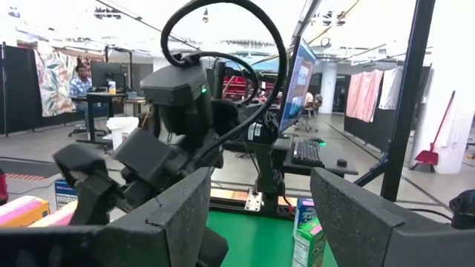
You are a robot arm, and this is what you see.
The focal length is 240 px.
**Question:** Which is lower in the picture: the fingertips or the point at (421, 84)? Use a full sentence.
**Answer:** The fingertips are lower in the picture.

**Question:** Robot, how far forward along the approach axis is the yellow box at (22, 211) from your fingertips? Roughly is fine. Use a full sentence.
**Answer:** The gripper's remaining advance to be level with the yellow box at (22, 211) is 6 inches.

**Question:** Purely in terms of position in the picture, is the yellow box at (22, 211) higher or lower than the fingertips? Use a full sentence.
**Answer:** The yellow box at (22, 211) is lower in the picture.

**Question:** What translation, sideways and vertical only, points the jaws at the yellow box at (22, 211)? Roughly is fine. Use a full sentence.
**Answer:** You point straight at the yellow box at (22, 211) after moving 11 inches to the left and 5 inches down.

